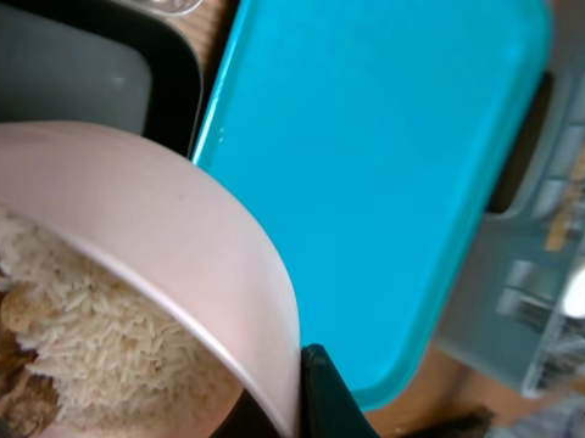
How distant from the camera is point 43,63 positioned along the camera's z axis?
0.17 metres

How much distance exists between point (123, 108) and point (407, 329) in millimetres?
342

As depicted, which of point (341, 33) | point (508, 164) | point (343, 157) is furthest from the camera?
point (508, 164)

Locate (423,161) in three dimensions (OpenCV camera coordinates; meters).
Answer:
(0.112, -0.049, 0.337)

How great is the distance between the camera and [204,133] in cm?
21.5

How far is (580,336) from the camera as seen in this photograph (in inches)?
23.85

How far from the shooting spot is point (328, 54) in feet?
0.83

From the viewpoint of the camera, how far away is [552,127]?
380 millimetres

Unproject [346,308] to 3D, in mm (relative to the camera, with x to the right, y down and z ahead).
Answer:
(47, 77, 339)

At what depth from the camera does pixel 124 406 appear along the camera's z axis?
10.7 centimetres

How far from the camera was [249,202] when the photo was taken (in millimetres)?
251

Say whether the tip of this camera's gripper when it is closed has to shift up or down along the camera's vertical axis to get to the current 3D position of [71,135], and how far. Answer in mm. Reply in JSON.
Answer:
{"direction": "up", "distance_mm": 50}

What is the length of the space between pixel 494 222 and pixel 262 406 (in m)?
0.42

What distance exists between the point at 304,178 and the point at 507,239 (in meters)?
0.26

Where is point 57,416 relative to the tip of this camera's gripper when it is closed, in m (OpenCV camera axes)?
(-0.064, 0.020, 0.012)

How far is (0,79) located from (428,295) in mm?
382

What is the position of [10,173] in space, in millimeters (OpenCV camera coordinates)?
(-42, -7, 60)

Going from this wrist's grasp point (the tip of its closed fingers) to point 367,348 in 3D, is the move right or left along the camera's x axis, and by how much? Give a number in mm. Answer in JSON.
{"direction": "right", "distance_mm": 72}

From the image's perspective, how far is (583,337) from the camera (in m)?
0.60

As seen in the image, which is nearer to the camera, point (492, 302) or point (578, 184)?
point (578, 184)

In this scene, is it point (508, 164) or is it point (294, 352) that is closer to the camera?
point (294, 352)

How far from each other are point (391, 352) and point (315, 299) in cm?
14.8

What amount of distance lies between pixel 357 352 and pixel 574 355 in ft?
1.18

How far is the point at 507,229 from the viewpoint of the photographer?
40.4cm

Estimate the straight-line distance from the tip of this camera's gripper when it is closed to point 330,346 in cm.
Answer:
26.4

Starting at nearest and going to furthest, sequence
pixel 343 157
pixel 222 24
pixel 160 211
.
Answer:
pixel 160 211, pixel 222 24, pixel 343 157

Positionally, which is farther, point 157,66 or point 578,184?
point 578,184
